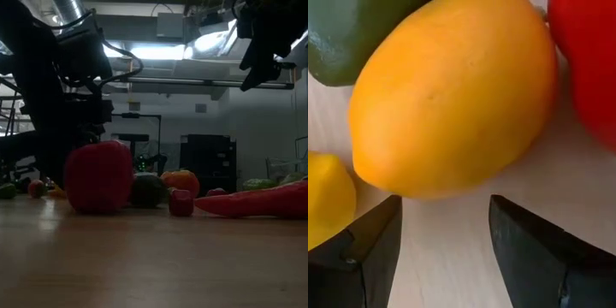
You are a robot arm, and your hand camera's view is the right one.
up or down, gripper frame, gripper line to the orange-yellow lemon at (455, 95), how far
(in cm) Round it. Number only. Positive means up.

5

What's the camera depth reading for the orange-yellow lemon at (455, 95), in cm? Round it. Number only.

7

